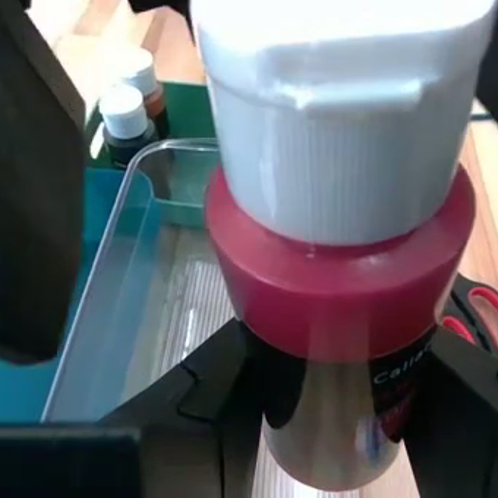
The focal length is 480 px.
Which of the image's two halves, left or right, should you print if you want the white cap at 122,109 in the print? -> left
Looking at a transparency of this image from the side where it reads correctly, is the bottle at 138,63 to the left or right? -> left
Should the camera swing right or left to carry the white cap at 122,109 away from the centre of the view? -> right
